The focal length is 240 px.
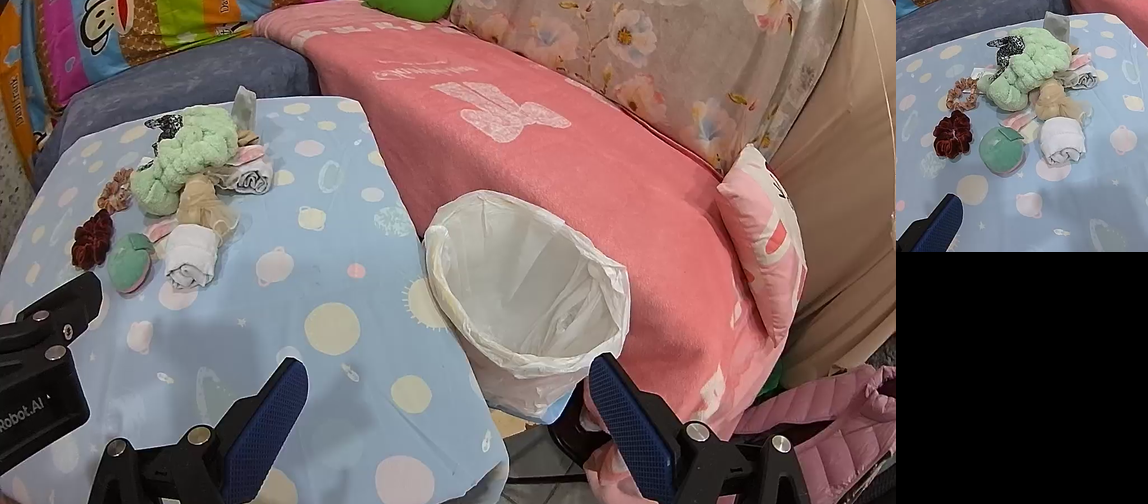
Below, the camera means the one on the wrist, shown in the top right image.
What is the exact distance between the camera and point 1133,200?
275mm

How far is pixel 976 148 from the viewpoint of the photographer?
0.378 metres

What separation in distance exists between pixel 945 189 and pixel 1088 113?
0.255 meters

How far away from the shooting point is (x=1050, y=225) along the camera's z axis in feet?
0.917

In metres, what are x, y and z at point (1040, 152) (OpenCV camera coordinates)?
(0.027, 0.039, 0.351)

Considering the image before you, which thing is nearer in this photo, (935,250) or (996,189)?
(935,250)

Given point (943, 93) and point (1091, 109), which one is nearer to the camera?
point (1091, 109)

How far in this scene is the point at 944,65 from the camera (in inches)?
21.77

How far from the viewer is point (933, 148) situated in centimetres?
39.4

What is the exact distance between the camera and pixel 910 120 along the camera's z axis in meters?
0.454

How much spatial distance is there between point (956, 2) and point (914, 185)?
0.815 m

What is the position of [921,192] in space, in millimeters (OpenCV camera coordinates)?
(-161, 103, 345)

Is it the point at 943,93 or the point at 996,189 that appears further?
the point at 943,93

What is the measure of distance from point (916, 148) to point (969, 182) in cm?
13.6

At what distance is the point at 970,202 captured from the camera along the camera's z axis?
12.60 inches

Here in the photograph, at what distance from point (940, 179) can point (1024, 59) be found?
22.6 cm

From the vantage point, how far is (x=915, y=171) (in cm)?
37.2

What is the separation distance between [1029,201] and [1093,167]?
0.099 meters

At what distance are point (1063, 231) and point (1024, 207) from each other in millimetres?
60

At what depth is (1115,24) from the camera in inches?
21.72

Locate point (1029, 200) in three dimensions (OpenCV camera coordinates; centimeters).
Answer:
(0.8, 9.9, 30.6)

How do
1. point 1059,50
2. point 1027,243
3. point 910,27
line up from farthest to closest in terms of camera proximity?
1. point 910,27
2. point 1059,50
3. point 1027,243

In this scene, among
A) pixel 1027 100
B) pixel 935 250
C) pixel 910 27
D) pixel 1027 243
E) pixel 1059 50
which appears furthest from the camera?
pixel 910 27
